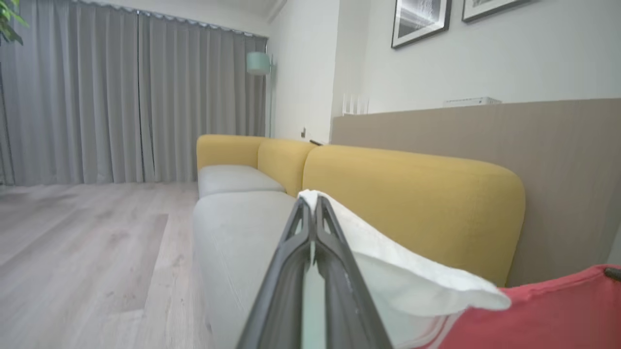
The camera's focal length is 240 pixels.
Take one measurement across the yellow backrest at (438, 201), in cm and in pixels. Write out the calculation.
True size ≈ 109.3 cm
Edges: (310, 151), (520, 234)
Size in the image = √((520 − 310)² + (234 − 151)²) = 226 px
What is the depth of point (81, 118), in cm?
254.9
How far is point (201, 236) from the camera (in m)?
0.962
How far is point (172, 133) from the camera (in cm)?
299.3
